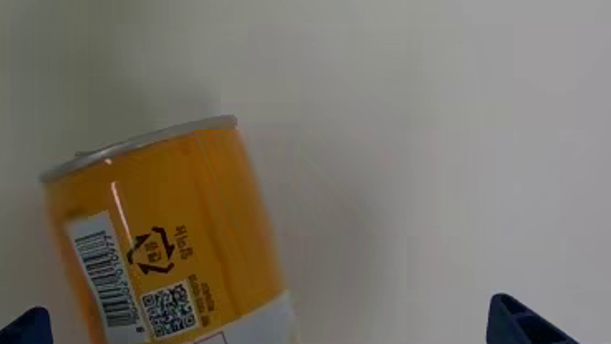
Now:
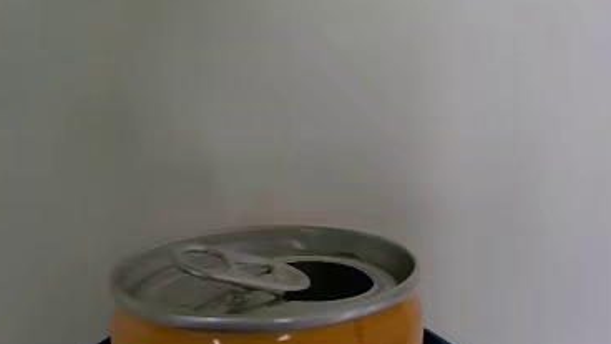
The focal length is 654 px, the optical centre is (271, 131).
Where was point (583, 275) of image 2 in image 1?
[439, 209]
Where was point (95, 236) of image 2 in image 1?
[56, 144]
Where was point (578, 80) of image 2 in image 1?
[429, 62]
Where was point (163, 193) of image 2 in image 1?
[110, 117]
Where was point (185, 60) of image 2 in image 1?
[129, 22]
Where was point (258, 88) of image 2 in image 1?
[183, 47]
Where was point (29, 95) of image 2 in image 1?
[12, 37]
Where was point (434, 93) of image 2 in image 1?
[317, 62]
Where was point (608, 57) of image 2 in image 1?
[451, 47]
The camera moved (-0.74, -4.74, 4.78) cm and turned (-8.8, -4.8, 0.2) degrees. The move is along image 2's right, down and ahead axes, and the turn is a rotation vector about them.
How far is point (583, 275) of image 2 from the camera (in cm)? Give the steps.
Match in image 1: (439, 209)
Lens distortion: small
Corrected for the turn = (439, 209) rotated by (8.8, 4.8, -0.2) degrees = (498, 108)
Shift in y = 108 - 275 = -167 px
Pixels from centre = 108 - 131 = -23 px
Depth = (focal length * move down - pixels from centre * move ahead) / shift = (654 * (-4.74) - (-23) * 4.78) / (-167) = (-3099.96 - (-109.94)) / (-167) = -2990.02 / (-167) = 17.9 cm
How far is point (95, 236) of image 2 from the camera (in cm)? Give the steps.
Match in image 1: (56, 144)
Lens distortion: small
Corrected for the turn = (56, 144) rotated by (8.8, 4.8, -0.2) degrees = (114, 45)
Shift in y = 45 - 236 = -191 px
Pixels from centre = 45 - 131 = -86 px
Depth = (focal length * move down - pixels from centre * move ahead) / shift = (654 * (-4.74) - (-86) * 4.78) / (-191) = (-3099.96 - (-411.08)) / (-191) = -2688.88 / (-191) = 14.1 cm
